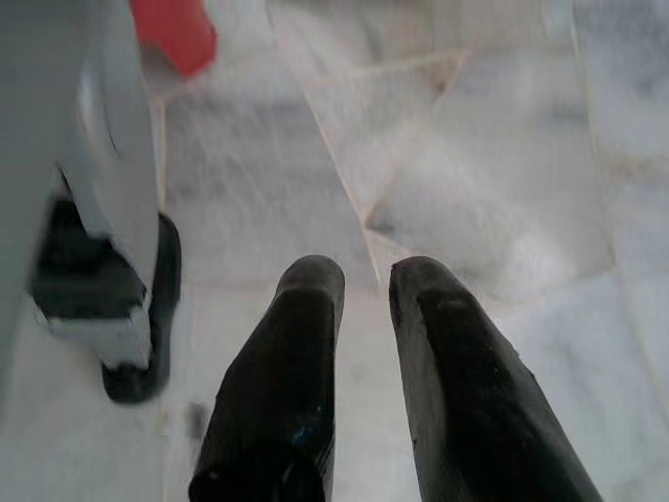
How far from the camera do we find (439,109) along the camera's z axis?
523 mm

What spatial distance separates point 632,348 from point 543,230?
0.21 meters

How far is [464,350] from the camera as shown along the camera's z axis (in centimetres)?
6.2

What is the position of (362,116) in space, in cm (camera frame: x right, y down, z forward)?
(3.2, -15.6, 51.0)

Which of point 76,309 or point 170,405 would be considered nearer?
point 76,309

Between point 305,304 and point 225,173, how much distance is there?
451 mm

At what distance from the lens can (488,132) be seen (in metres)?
0.53

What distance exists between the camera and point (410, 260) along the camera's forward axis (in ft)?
0.31

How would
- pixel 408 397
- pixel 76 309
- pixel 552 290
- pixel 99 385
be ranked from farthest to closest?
pixel 552 290 > pixel 99 385 > pixel 76 309 > pixel 408 397

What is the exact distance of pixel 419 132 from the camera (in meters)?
0.52

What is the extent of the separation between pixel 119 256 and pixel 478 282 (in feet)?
1.41

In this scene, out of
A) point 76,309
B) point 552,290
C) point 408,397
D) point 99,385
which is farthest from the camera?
point 552,290

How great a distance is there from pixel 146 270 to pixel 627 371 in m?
0.61

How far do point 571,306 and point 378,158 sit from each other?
12.64 inches

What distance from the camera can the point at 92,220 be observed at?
0.651ft

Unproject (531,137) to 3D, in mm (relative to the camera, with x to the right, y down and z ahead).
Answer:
(253, -139, 541)

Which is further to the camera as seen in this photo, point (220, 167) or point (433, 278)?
point (220, 167)

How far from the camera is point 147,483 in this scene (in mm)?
475

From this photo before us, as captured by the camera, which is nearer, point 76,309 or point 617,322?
point 76,309

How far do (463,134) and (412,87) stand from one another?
8.7cm

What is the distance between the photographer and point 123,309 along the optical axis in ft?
0.92

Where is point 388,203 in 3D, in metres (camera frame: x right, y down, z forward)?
(0.065, -0.052, 0.519)

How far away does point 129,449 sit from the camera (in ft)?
1.55
